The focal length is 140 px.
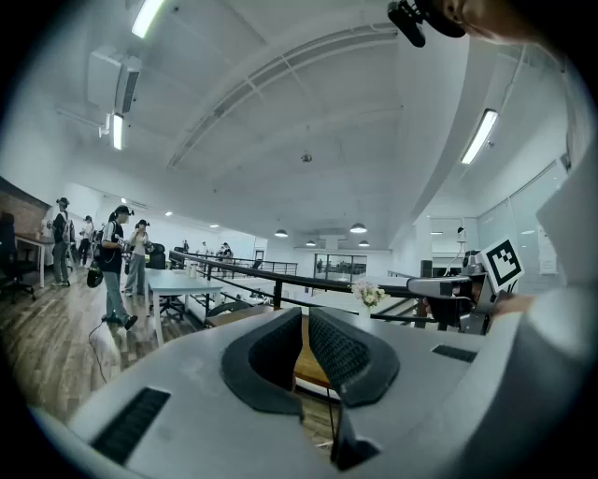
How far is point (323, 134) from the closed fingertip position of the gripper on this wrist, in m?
2.968

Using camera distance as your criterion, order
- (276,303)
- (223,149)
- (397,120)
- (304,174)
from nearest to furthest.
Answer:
(276,303), (397,120), (223,149), (304,174)

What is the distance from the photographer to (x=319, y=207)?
16.956 ft

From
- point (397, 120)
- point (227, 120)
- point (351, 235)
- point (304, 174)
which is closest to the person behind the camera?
point (397, 120)

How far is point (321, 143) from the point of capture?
2.496 meters

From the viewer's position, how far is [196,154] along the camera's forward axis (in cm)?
270.1

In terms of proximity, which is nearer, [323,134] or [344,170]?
[323,134]

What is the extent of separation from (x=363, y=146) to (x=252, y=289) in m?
3.121

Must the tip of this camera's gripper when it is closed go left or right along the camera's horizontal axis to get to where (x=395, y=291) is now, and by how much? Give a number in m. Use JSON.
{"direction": "right", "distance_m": 0.630}

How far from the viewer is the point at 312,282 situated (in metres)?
1.150

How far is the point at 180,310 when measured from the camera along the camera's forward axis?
189.1 cm

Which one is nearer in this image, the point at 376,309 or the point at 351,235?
the point at 376,309

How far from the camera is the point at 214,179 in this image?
3.768 metres

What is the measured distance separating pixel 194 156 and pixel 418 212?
5.095 meters

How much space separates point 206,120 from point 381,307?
172.02 inches

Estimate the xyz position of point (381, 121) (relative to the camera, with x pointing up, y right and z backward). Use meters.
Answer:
(1.955, 1.319, -1.751)

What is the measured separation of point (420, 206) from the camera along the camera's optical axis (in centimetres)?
190.4

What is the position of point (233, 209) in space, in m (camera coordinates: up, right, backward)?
(1.034, -2.339, -4.510)

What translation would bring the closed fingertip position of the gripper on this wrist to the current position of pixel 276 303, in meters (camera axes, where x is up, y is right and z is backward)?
(-0.563, -0.253, -1.170)

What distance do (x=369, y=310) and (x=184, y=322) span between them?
8.417ft

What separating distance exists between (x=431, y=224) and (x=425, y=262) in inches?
62.19

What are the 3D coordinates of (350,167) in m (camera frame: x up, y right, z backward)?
(1.705, 1.170, -3.076)

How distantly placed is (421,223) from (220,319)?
12.739 feet

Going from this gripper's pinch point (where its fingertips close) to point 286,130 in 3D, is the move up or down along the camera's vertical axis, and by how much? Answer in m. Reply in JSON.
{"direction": "up", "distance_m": 2.074}

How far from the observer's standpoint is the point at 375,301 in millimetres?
709

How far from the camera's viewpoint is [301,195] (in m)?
4.584

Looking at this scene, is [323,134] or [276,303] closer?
[276,303]
